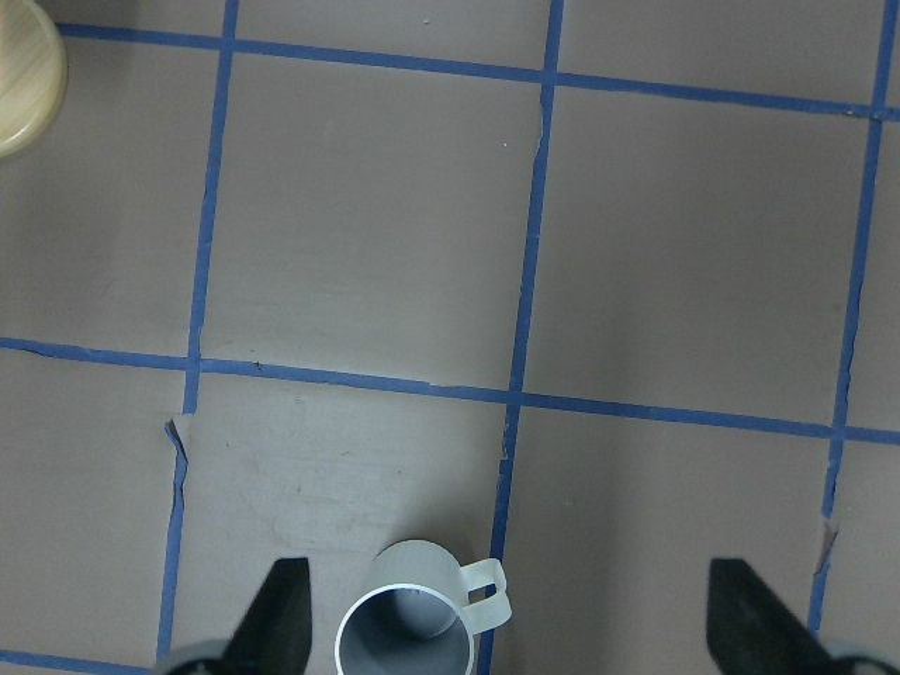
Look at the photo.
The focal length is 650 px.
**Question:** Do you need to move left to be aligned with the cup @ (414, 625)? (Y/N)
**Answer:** Y

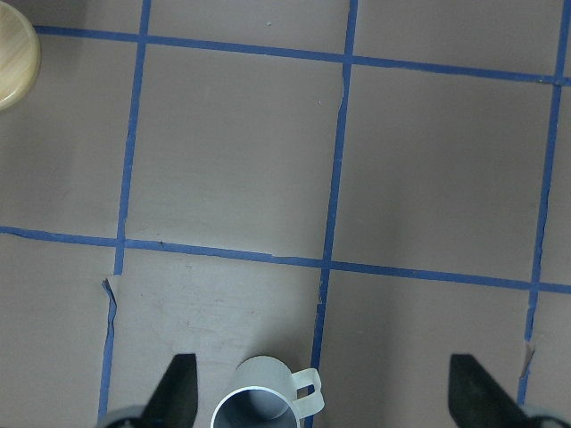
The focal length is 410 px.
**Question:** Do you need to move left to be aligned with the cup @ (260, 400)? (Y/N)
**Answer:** Y

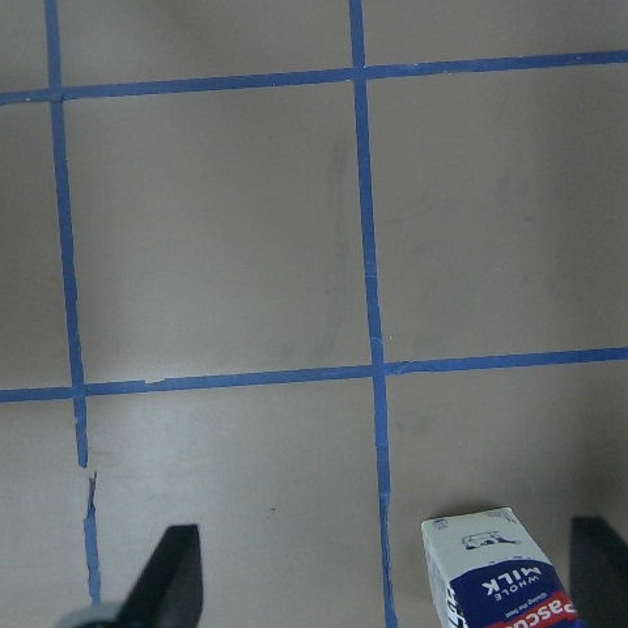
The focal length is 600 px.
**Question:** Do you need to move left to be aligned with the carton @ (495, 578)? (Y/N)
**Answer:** N

